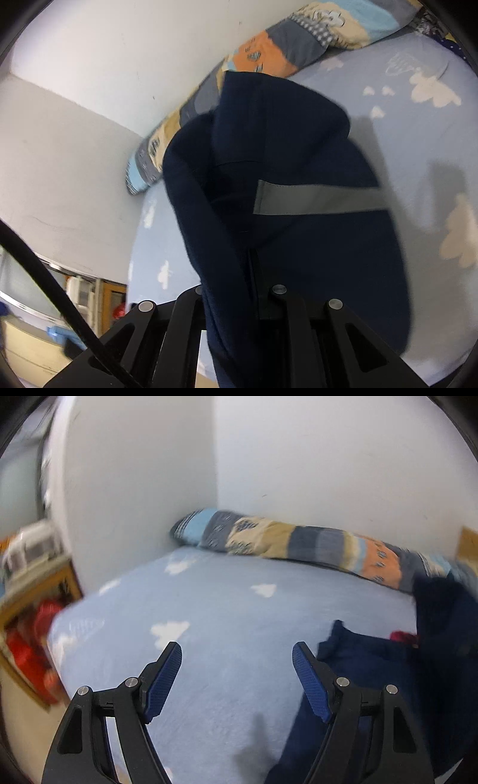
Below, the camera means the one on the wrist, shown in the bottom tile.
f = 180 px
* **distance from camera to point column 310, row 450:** 79.3 centimeters.
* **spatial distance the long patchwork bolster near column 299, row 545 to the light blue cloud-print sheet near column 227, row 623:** 44.8 centimeters.
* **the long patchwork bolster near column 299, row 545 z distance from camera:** 66.8 centimeters.
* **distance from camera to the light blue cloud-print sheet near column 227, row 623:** 41.0 centimeters.
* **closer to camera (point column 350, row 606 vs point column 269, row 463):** Point column 350, row 606.
